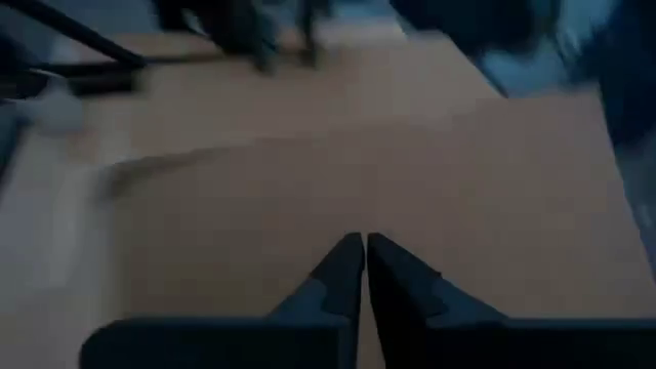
> Work out how far point [23, 176] is from the camera's viewpoint.
20.1 in
> which is nearer, point [87, 313] or point [12, 217]
point [87, 313]
> Distance from camera: which is greater, point [384, 241] or point [70, 268]?
point [70, 268]
> Which is at less depth: point [115, 97] or point [118, 349]?
point [118, 349]
> Taking depth into account, what's the distance between point [23, 176] and point [118, 349]?
26.0 in
